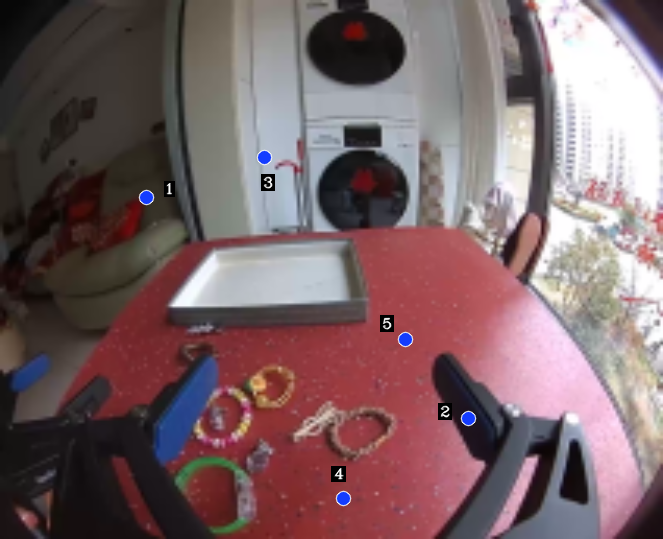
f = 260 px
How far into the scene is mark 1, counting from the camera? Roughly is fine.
Roughly 1251 mm.
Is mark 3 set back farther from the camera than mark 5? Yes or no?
Yes.
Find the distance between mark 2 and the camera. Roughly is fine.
Looks like 68 mm.
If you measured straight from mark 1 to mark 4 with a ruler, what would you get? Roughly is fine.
Approximately 1729 mm.
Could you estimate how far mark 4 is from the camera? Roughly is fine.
Close to 149 mm.
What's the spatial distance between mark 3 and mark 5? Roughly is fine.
Straight line: 1280 mm.
